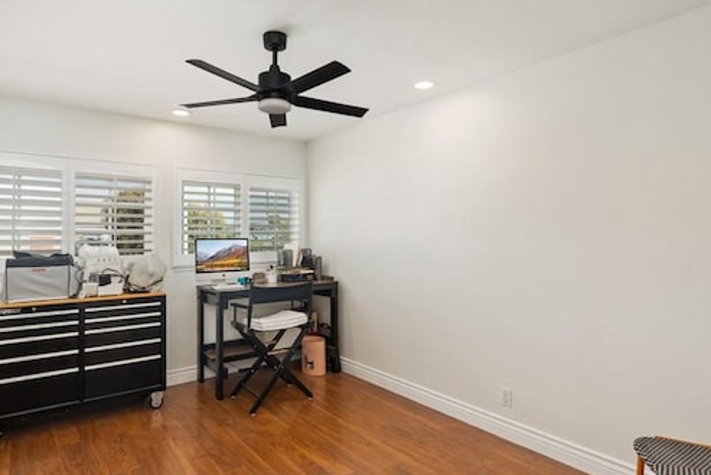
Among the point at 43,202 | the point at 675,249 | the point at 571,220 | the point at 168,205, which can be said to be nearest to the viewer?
the point at 675,249

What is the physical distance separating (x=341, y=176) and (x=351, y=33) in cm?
205

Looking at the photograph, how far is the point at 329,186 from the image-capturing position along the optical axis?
4441 mm

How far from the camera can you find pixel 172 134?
12.5ft

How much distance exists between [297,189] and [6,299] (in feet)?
9.02

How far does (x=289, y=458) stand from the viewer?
99.4 inches

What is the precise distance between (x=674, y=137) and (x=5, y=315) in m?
3.94

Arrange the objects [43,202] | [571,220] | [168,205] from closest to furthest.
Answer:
[571,220] < [43,202] < [168,205]

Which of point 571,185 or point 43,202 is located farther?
point 43,202

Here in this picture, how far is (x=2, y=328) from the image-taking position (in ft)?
8.51

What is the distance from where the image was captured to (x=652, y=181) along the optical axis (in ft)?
7.43

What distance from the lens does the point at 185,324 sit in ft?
12.6

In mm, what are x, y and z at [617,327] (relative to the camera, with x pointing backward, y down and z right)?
(-2378, 482, 1400)

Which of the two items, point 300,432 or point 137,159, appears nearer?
point 300,432

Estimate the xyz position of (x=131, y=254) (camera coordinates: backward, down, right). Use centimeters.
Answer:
(-357, 15, -192)

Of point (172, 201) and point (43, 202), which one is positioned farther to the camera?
point (172, 201)

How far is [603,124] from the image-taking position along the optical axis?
7.99ft

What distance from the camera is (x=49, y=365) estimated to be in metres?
2.75

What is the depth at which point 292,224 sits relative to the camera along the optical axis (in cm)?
465

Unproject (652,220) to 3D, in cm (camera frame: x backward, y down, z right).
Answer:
(-226, -8, 149)

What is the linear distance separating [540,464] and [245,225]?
3136mm

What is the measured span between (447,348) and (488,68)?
1.97 m

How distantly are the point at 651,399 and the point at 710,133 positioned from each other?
4.32 ft
